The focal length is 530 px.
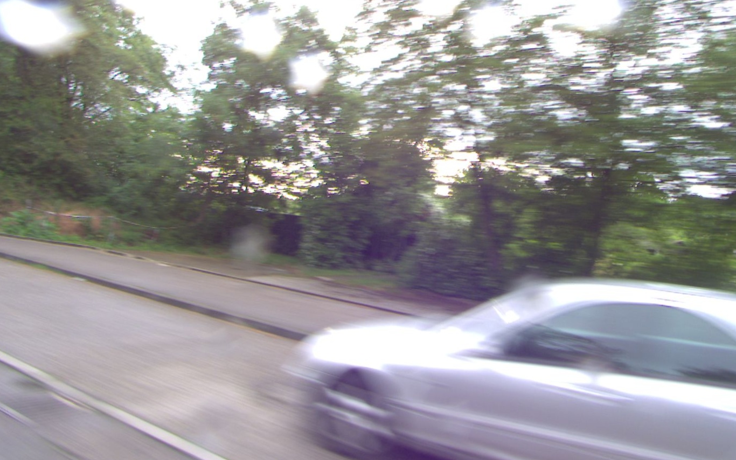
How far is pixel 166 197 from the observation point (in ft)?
80.3

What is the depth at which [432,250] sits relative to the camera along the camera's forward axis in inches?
691

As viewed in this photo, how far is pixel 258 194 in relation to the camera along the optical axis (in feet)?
77.6

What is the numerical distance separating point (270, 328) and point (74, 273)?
525 centimetres

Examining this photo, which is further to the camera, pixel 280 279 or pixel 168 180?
pixel 168 180

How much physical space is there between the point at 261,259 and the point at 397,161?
981 centimetres

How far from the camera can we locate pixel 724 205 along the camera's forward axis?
12.8 metres

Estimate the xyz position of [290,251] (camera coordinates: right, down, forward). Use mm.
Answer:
(-3784, 1031, 26652)

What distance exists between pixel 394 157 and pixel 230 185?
35.1 ft

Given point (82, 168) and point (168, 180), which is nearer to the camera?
point (168, 180)

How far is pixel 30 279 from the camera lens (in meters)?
10.0

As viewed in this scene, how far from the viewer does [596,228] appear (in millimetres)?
14422

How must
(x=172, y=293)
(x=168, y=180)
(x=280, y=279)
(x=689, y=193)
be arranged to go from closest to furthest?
(x=172, y=293) → (x=689, y=193) → (x=280, y=279) → (x=168, y=180)

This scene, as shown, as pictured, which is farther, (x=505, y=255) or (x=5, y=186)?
(x=5, y=186)

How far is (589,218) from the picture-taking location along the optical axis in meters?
14.4

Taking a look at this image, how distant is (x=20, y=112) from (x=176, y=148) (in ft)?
17.6

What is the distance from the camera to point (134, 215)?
24.1 metres

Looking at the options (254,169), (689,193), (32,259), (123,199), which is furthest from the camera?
(254,169)

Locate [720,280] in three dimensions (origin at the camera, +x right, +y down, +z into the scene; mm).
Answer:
(9092, 1240, 12959)

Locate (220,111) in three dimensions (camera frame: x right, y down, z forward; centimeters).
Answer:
(-505, -394, 1911)

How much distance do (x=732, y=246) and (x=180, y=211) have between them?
24765 mm

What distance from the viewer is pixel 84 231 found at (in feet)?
68.0

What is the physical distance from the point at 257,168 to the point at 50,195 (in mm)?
8355
